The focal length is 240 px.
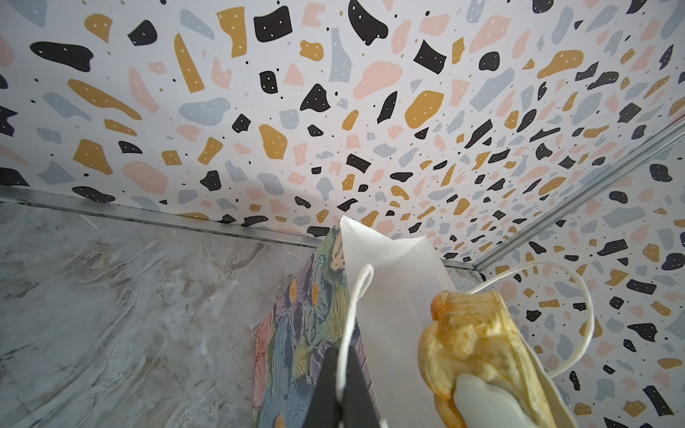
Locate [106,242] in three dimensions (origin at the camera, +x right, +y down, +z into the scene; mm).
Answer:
(-340, 23, 351)

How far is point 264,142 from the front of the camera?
1.255ft

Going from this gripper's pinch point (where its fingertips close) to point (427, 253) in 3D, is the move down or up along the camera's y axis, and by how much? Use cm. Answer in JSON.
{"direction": "up", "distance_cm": 2.1}

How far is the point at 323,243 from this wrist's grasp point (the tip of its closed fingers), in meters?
0.166

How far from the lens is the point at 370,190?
20.40 inches

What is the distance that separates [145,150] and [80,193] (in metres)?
0.138

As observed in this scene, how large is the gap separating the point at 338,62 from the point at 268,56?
0.297 feet

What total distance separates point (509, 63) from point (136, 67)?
517 mm

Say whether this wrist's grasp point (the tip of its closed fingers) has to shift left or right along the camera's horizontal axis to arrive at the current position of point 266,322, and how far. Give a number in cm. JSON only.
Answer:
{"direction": "left", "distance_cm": 10.8}

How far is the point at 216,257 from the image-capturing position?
16.47 inches

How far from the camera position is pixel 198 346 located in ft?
1.088

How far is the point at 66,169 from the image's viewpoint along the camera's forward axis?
345mm

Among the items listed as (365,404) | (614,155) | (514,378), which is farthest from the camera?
(614,155)

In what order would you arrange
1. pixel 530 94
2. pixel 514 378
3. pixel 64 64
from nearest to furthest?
pixel 514 378 → pixel 64 64 → pixel 530 94

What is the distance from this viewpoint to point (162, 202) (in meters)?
0.421

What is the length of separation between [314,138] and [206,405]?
379mm

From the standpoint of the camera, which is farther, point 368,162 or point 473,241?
point 473,241

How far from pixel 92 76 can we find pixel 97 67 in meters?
0.013

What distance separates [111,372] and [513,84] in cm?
69.0

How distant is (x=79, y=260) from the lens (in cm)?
32.4

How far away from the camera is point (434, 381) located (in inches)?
5.47

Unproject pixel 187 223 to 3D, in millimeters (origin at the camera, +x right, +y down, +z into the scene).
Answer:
(-275, -3, 437)

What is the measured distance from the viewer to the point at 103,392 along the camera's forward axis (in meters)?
0.264

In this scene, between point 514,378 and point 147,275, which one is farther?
point 147,275

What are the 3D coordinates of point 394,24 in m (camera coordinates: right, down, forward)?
(0.071, -0.239, 0.305)

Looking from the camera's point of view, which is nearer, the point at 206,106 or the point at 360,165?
the point at 206,106

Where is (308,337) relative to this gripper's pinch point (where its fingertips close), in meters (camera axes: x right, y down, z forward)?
(-0.028, 0.050, 0.137)
